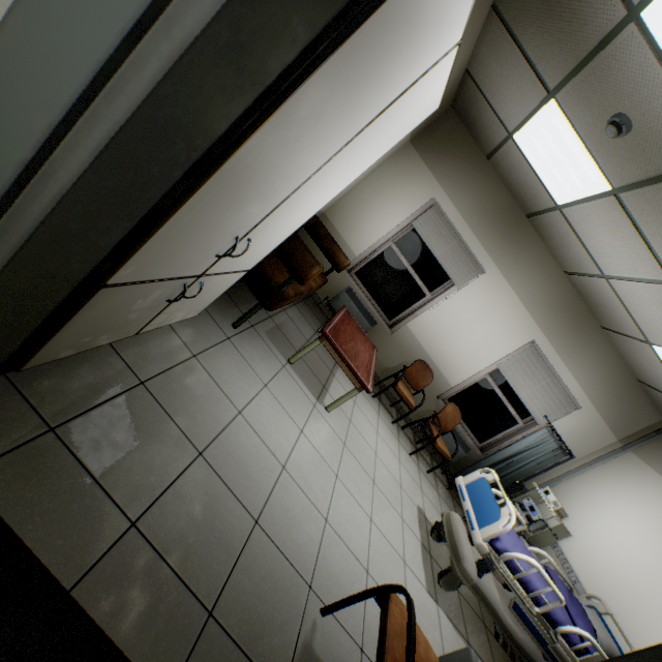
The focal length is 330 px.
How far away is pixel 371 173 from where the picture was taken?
16.6 ft

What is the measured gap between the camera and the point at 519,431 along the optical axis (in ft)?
18.3

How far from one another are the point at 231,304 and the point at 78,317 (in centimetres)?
198

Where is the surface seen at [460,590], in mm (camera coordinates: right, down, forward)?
(1396, 2787, 3561)

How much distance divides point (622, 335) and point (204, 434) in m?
5.40

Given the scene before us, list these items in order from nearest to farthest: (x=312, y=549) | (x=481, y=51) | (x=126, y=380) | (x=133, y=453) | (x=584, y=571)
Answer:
1. (x=133, y=453)
2. (x=126, y=380)
3. (x=312, y=549)
4. (x=481, y=51)
5. (x=584, y=571)

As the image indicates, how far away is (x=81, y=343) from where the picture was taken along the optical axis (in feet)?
4.61

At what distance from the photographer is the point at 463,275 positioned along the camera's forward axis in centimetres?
511

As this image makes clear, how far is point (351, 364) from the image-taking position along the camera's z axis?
10.7 feet

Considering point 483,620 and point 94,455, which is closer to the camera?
point 94,455

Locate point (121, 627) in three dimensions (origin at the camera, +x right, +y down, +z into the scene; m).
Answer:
(-0.72, 1.02, 1.14)

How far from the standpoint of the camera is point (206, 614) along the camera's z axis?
1.38m

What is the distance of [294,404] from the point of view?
9.82ft

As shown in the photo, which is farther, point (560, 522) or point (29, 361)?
point (560, 522)

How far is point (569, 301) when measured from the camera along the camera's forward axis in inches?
196

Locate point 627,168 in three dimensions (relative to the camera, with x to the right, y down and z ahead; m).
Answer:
(2.34, -1.29, 2.61)

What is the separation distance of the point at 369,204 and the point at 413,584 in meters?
4.76

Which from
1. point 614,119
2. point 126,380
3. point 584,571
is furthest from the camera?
point 584,571

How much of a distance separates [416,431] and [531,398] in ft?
6.31

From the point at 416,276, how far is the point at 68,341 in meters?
4.83

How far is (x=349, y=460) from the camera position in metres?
3.22

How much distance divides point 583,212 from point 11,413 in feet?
15.5

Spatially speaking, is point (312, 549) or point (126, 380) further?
point (312, 549)
